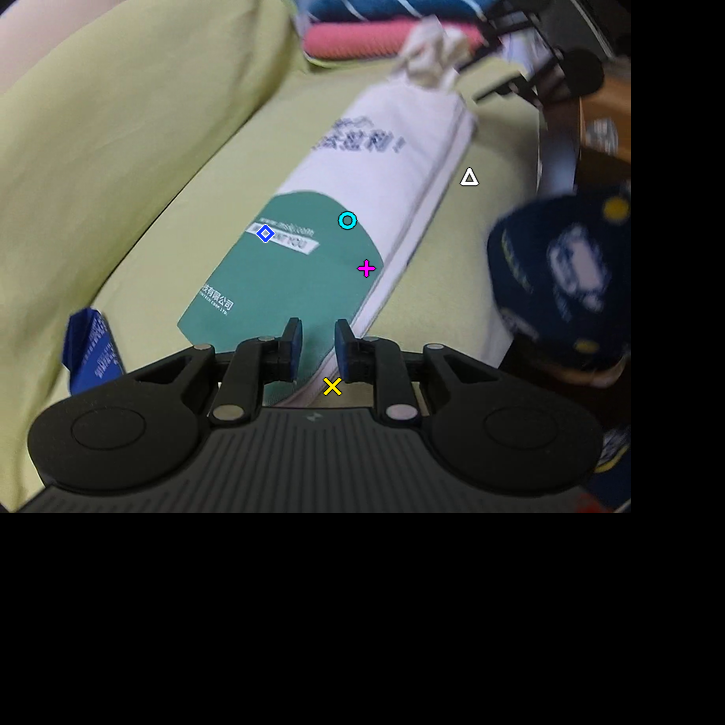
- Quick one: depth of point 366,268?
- I'd say 231 millimetres.
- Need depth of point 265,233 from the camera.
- Depth: 289 millimetres.
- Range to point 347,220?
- I'd estimate 258 millimetres.
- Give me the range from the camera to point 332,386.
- Point 332,386 sits about 198 millimetres away.
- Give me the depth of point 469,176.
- Depth: 287 millimetres.
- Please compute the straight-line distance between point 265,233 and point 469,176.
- Estimated: 227 millimetres.
